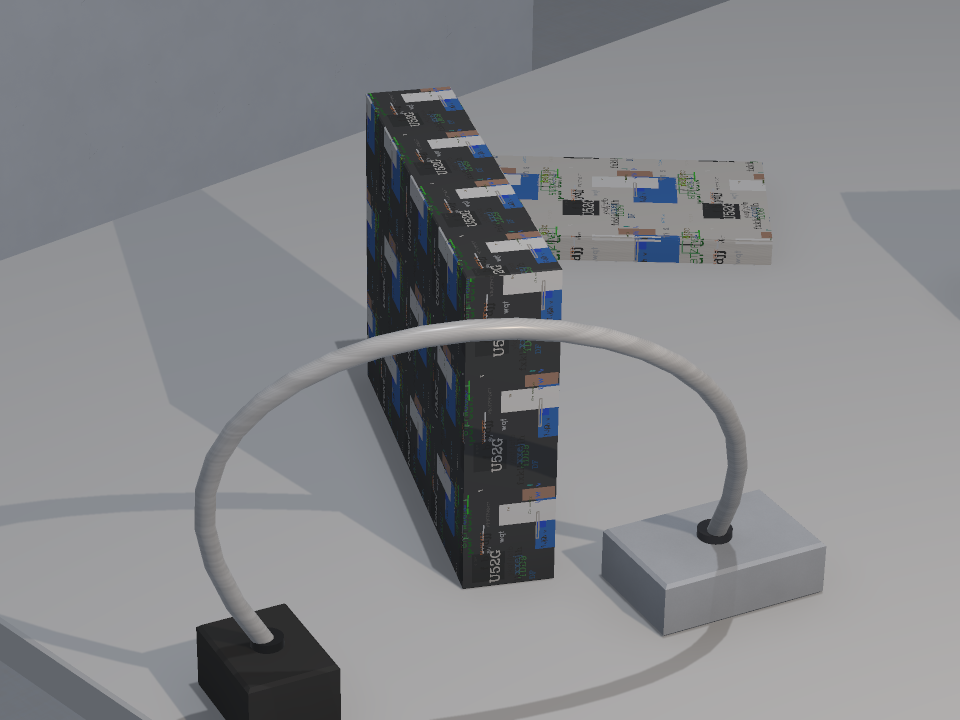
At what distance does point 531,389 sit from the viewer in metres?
1.586

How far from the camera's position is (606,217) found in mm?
2037

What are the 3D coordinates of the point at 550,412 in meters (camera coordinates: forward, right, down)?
(1.596, 0.039, 0.029)

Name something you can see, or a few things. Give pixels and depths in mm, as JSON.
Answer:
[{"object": "book", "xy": [645, 208], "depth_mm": 2051}]

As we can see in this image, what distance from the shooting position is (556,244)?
6.601 ft

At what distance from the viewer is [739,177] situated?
2101 mm

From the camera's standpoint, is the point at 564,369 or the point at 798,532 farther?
the point at 564,369

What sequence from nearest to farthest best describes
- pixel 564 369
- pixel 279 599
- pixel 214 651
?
pixel 214 651
pixel 279 599
pixel 564 369

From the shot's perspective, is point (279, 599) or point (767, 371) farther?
point (767, 371)

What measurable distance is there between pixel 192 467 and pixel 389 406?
131mm

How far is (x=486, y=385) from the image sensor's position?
1578mm

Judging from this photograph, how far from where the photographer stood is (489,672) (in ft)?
5.125

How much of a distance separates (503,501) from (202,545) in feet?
0.730

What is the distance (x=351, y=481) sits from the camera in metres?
1.742

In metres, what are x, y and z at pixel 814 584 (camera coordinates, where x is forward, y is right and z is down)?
(1.631, 0.188, 0.126)

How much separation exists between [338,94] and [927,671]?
192.4cm

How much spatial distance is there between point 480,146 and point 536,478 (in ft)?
0.696

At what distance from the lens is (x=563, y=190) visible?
2.077 m
